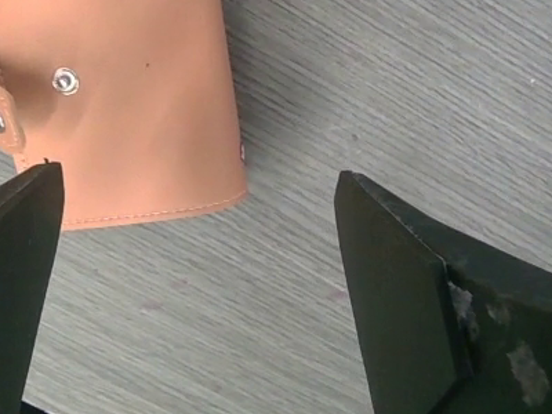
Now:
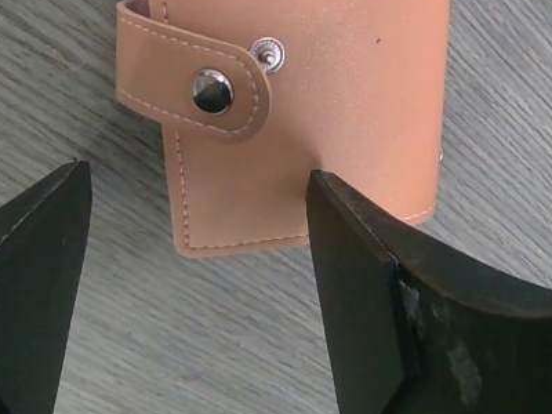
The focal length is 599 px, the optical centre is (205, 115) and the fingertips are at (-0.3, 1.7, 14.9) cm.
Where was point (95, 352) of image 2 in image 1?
[73, 283]
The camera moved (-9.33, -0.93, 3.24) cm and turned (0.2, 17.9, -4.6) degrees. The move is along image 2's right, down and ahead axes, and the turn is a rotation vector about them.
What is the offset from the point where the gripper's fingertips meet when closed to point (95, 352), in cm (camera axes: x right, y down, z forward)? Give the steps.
Same point in image 1: (73, 283)
Lens distortion: small
With the camera's turn undone = (73, 283) rotated by (-0.2, -17.9, 4.6) degrees = (-161, 287)
Shift in x = -161 - 95 = -256 px
Pixels from centre = -161 - 205 = -366 px
Depth = (focal length * move right - pixels from centre * move ahead) / shift = (599 * (-9.33) - (-366) * 3.24) / (-256) = (-5588.67 - (-1185.84)) / (-256) = -4402.83 / (-256) = 17.2 cm
Right of the camera = (x - centre x) * depth / focal length = (95 - 205) * 17.2 / 599 = -3.2 cm
Down from the camera = (y - centre y) * depth / focal length = (352 - 115) * 17.2 / 599 = 6.8 cm
From the fingertips = (right, down, depth) - fingertips = (-3.2, 6.8, 17.2) - (-0.3, 1.7, 14.9) = (-2.9, 5.1, 2.3) cm
Would closing now pinch that exact spot? no
